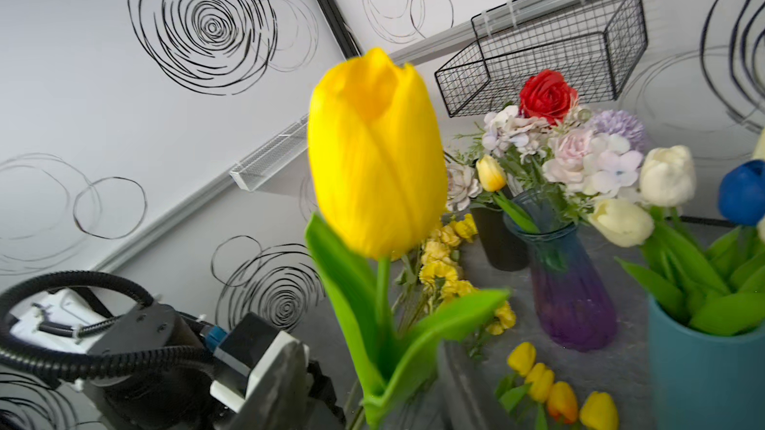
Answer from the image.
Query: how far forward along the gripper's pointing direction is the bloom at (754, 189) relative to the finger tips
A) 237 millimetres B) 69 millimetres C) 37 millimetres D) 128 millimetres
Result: D
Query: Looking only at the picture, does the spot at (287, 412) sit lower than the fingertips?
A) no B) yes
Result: B
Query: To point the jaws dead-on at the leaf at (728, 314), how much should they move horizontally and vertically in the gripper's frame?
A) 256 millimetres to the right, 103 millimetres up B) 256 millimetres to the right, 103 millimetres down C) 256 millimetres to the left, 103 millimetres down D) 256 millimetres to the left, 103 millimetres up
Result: B
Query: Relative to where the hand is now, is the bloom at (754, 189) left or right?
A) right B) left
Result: A
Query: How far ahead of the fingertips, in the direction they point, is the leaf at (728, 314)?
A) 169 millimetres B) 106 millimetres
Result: B
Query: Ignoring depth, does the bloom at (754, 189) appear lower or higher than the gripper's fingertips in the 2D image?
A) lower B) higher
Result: B
